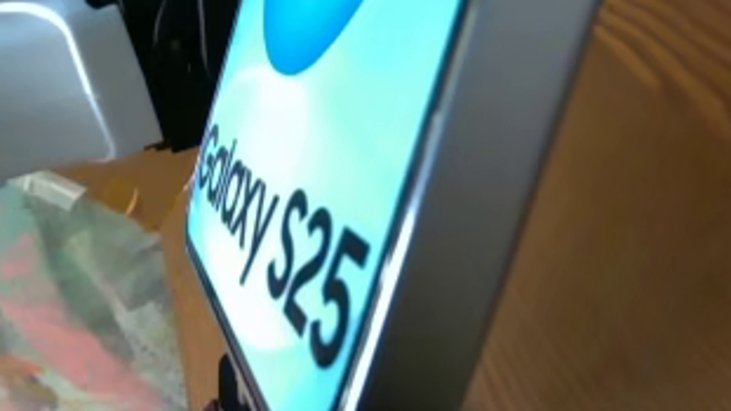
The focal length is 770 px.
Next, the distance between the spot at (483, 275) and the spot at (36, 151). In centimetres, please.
~20.4 cm
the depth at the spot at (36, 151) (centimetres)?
Somewhere near 22.2 cm.
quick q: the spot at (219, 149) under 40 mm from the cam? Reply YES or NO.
NO.
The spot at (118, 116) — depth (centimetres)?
22.1 cm or so.
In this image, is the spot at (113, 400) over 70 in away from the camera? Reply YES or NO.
NO.
